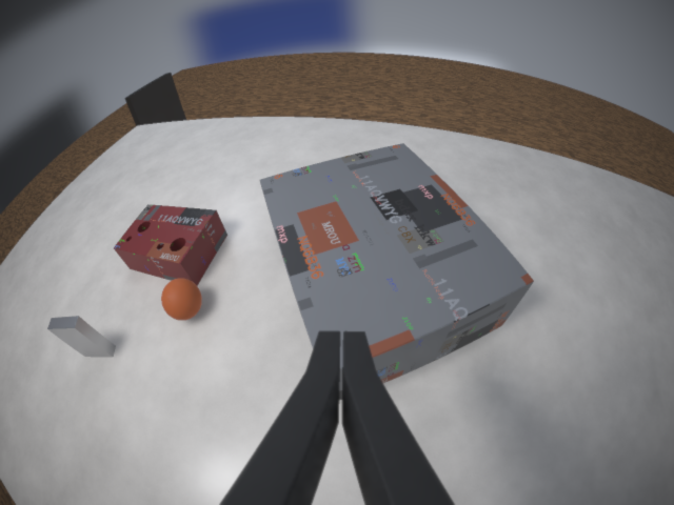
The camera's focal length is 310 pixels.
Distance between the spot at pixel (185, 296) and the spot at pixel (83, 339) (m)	0.127
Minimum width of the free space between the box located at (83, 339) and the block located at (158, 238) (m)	0.100
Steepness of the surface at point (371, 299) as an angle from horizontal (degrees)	0
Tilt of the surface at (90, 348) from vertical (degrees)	0
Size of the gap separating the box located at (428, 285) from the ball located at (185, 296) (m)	0.091
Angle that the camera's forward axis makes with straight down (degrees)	41
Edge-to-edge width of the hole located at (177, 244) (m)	0.020
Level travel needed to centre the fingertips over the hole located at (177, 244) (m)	0.245
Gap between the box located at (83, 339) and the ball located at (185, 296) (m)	0.082
